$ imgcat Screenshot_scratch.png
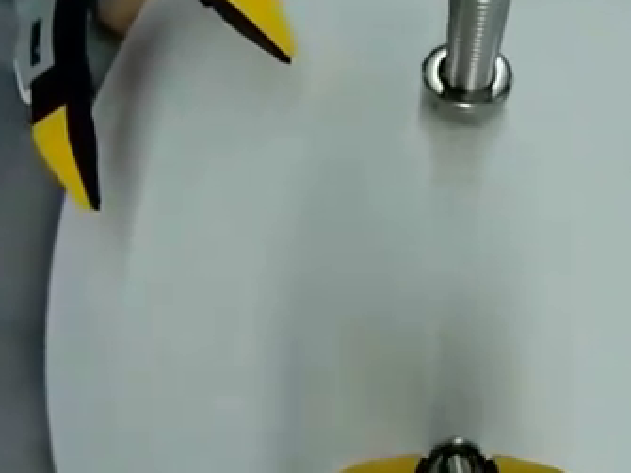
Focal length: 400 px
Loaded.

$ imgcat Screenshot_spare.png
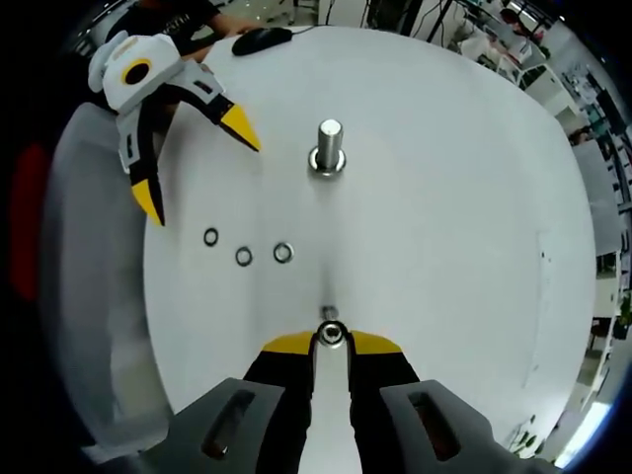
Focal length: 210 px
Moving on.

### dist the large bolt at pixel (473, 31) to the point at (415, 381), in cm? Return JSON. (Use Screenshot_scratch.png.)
{"answer_cm": 12.1}

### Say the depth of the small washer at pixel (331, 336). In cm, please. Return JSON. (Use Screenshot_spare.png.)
{"answer_cm": 12.1}

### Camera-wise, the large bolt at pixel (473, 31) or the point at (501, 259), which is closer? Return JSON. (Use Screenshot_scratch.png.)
{"answer": "large bolt at pixel (473, 31)"}

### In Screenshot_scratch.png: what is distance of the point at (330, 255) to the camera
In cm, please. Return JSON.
{"answer_cm": 15.2}

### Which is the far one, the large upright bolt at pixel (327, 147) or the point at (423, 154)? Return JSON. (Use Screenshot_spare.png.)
{"answer": "point at (423, 154)"}

